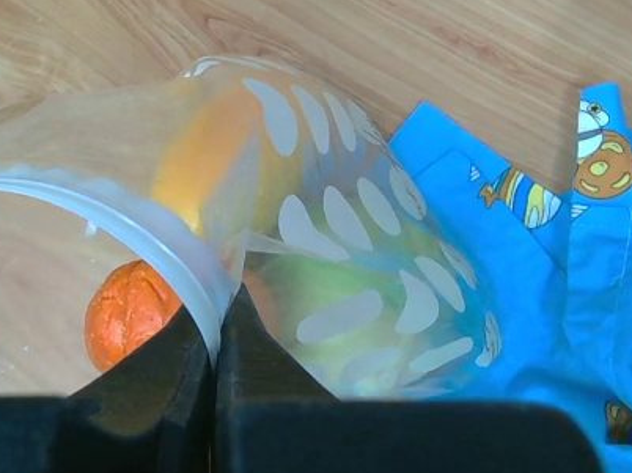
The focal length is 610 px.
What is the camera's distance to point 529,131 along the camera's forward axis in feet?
1.182

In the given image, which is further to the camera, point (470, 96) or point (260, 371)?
point (470, 96)

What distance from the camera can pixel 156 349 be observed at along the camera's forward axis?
0.316 feet

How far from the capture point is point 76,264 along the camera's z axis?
368 millimetres

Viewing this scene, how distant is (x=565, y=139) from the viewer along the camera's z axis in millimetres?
359

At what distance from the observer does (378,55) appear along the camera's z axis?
1.199ft

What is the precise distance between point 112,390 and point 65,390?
0.321 meters

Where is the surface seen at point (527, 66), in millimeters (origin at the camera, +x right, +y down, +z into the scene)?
(120, -98, 362)

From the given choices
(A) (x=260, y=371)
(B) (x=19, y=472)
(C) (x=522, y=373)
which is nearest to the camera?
(B) (x=19, y=472)

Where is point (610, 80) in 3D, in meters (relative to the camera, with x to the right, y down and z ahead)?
(0.165, -0.088, 0.360)

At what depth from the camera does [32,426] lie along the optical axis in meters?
0.031

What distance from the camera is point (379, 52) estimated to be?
365 millimetres

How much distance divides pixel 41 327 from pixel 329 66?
0.785 feet

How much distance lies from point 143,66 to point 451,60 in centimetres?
18.7

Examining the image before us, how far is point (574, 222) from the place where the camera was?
328 mm

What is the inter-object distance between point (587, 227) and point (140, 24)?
282 millimetres

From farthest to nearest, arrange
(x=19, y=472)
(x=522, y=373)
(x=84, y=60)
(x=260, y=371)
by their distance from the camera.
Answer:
1. (x=84, y=60)
2. (x=522, y=373)
3. (x=260, y=371)
4. (x=19, y=472)

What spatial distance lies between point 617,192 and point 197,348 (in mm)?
281

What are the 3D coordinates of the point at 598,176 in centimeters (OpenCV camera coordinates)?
(14.2, -3.1, 32.4)

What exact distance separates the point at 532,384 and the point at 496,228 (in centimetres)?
8.5

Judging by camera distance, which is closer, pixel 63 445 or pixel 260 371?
pixel 63 445

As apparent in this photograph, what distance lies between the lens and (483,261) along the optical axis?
354mm

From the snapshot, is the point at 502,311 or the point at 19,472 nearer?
the point at 19,472
